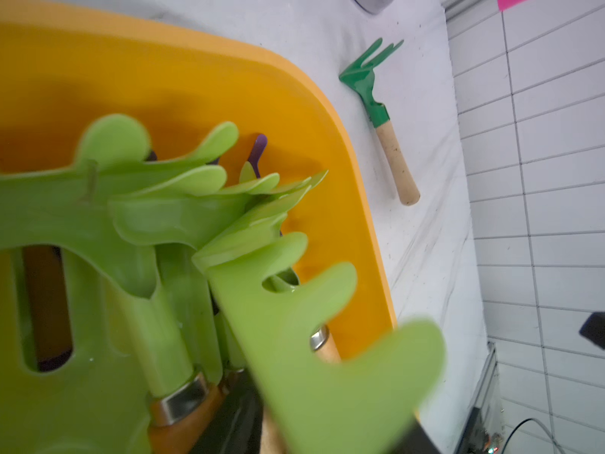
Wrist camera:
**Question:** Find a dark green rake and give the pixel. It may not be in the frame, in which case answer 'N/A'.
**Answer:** (382, 113)

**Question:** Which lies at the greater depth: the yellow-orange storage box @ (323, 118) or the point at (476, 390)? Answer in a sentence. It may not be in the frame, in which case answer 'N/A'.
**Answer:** Of the yellow-orange storage box @ (323, 118) and the point at (476, 390), the camera is farther from the point at (476, 390).

